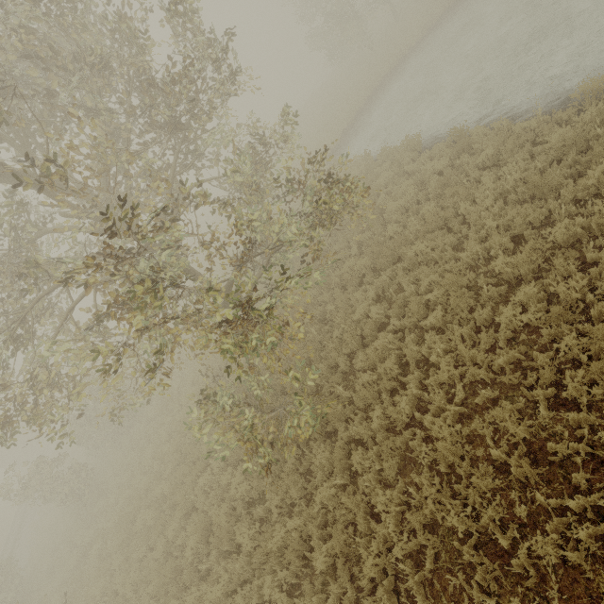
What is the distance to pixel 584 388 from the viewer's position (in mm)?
4516

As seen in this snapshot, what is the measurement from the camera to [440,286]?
311 inches

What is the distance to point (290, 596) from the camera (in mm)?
6324

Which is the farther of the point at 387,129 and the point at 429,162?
the point at 387,129

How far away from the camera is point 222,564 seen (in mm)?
7652

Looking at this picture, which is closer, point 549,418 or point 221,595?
point 549,418

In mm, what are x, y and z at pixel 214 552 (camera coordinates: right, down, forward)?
(-2317, 6650, 8016)

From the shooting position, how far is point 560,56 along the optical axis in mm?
10062

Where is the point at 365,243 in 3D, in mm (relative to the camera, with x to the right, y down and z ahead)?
(2357, -2182, 11172)

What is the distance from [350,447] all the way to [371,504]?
1.32 metres

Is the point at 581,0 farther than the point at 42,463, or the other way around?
the point at 42,463

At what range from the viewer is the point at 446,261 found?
8.29 metres

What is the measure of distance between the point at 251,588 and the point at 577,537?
6467 millimetres

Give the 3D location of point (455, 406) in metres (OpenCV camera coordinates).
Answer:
(3.04, 2.07, 6.00)

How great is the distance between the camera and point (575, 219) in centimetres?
620

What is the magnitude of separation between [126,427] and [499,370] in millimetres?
20174

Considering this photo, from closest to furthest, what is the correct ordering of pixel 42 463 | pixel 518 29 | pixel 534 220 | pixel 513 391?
pixel 513 391 → pixel 534 220 → pixel 518 29 → pixel 42 463

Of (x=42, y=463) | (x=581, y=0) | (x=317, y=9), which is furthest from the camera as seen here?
(x=317, y=9)

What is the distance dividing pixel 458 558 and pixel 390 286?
20.9 ft

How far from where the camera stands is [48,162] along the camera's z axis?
4.53 meters

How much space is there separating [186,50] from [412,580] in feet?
41.0

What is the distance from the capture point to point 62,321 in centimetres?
696
